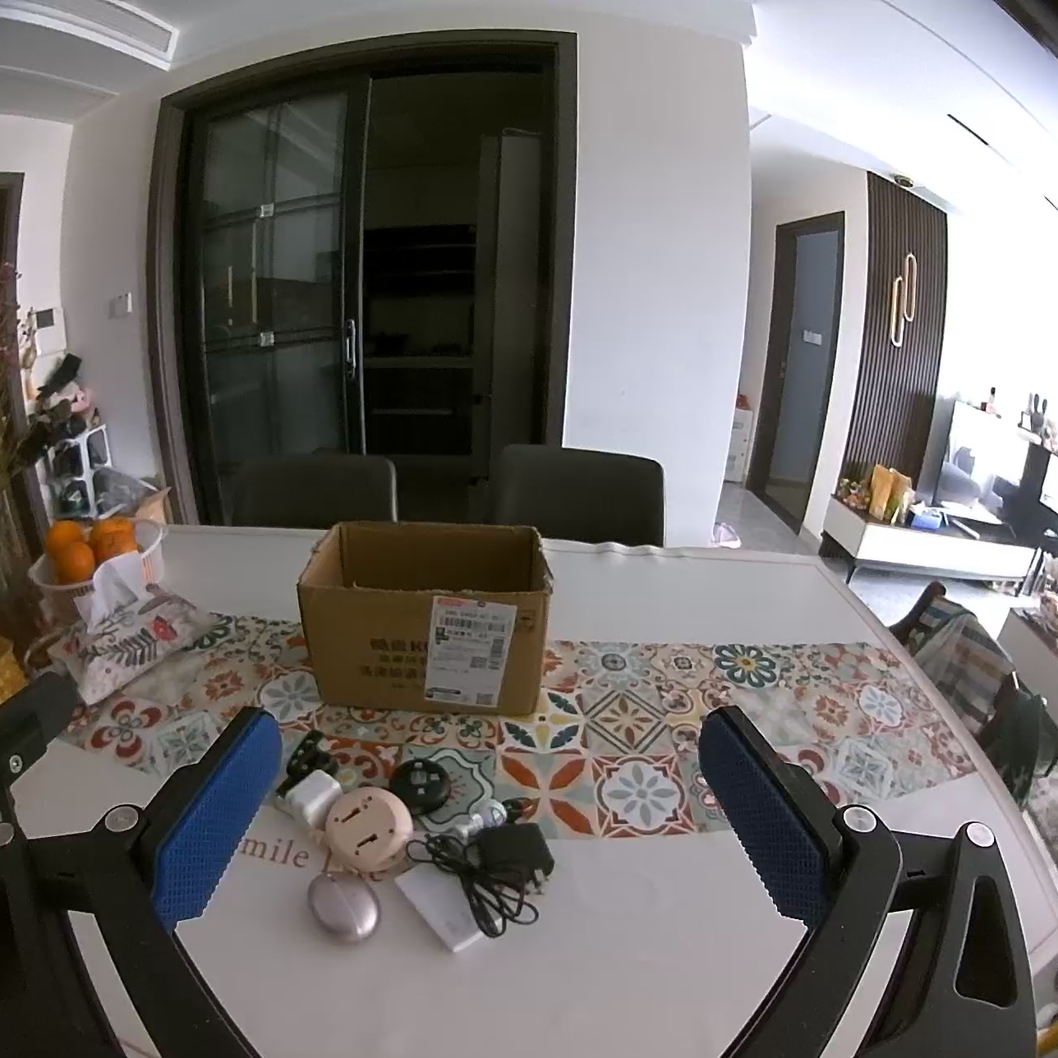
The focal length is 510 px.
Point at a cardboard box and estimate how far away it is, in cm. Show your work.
Position in the image: (420, 617)
Endpoints: (300, 612), (546, 623)
Size in the image = √((546 − 300)² + (623 − 612)²) = 246 px
Physical size ≈ 23.0 cm
Distance from the camera = focal length × physical size ÷ size in the image = 510 × 23.0 ÷ 246 = 47.7 cm
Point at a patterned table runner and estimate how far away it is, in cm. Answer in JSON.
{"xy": [607, 754], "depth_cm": 47.1}
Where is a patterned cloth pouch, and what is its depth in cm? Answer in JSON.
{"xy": [137, 636], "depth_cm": 51.6}
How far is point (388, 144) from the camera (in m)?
2.361
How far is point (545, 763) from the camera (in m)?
0.460
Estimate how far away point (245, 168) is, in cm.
128.6
